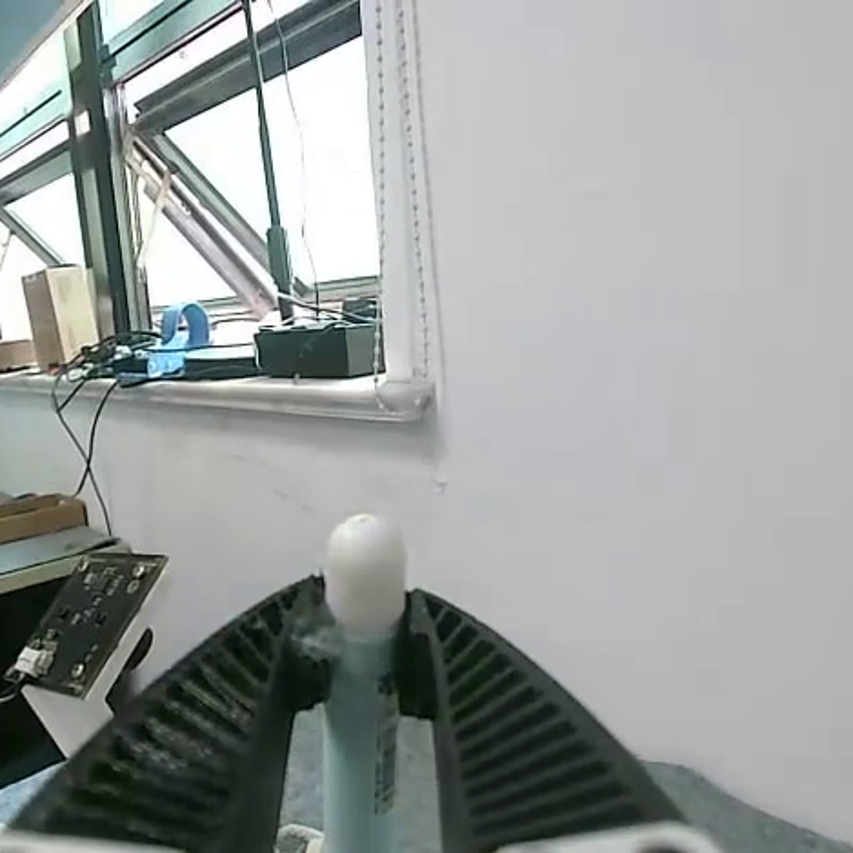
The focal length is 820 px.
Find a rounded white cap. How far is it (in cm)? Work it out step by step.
Location: (364, 568)
Edge pixels: (364, 515), (364, 635)
Size in pixels = 635 − 515 = 120 px
True size ≈ 1.7 cm
Depth = focal length × true size / size in pixels = 820 × 1.7 / 120 = 11.6 cm
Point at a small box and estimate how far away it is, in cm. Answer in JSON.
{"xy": [26, 517], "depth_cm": 134.1}
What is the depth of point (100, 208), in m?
1.47
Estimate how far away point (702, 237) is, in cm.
51.0
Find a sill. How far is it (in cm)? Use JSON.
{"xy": [324, 399], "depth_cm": 80.4}
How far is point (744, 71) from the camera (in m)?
0.48
